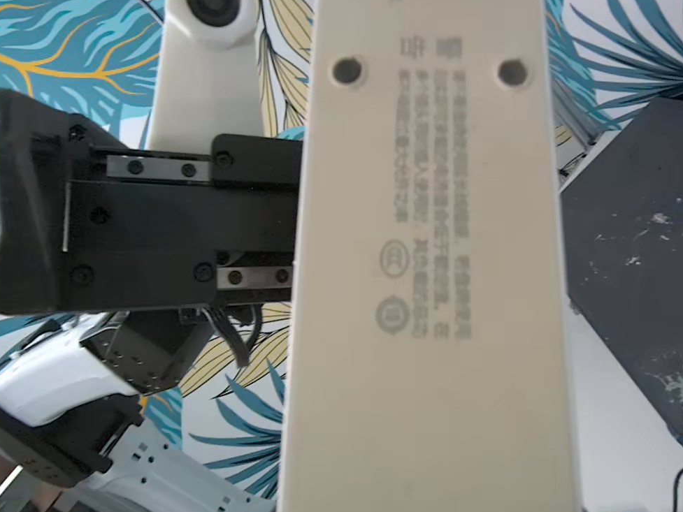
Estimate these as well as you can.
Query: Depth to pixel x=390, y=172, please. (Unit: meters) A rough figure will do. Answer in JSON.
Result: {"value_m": 0.08}
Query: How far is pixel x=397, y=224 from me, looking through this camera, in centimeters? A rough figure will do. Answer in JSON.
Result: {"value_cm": 8}
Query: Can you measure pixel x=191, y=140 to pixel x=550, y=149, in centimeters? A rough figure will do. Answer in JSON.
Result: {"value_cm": 18}
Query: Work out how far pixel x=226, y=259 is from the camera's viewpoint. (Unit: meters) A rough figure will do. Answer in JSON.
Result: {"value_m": 0.21}
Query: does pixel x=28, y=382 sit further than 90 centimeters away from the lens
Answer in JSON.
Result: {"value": false}
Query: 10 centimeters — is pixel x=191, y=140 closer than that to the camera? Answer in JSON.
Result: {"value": false}
